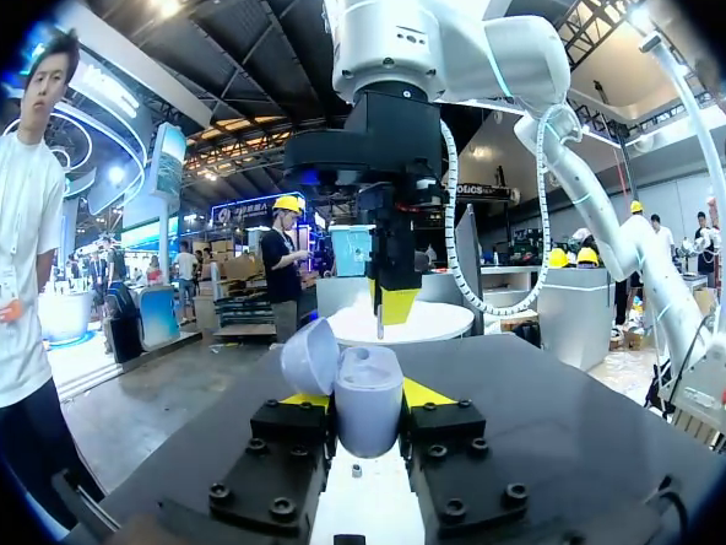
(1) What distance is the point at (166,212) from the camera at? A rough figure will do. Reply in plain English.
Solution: It's 2.7 meters away.
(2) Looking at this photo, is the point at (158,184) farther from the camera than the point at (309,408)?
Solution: yes
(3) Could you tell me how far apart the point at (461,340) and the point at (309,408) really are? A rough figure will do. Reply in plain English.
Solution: My estimate is 0.6 meters.
